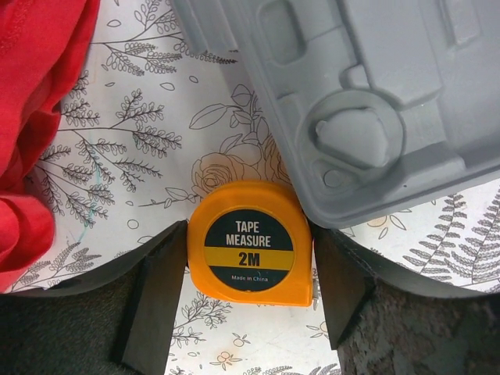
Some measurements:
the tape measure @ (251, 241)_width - 2.2in
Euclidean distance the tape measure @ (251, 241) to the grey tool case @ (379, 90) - 3.2in
